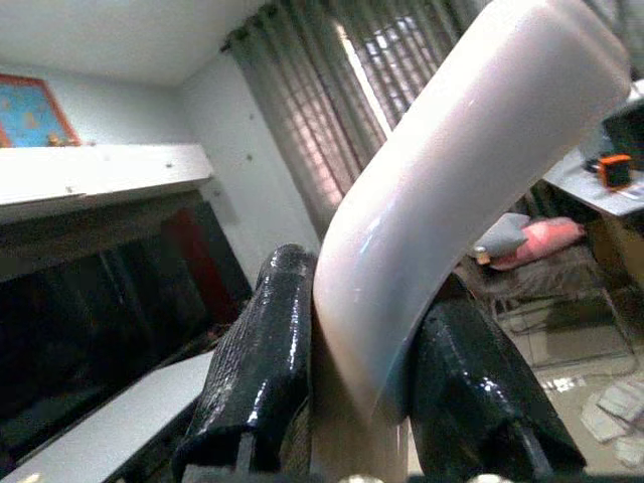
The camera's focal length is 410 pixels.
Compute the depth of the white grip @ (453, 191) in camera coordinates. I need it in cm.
Looks like 6 cm.
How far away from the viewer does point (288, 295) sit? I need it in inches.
Around 3 in.
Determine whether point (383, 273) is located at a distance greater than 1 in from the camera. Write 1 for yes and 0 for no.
1
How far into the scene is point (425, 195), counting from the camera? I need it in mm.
It's 64 mm away.
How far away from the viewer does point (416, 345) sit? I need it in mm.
It's 68 mm away.
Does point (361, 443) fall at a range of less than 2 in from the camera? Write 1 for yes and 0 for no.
0
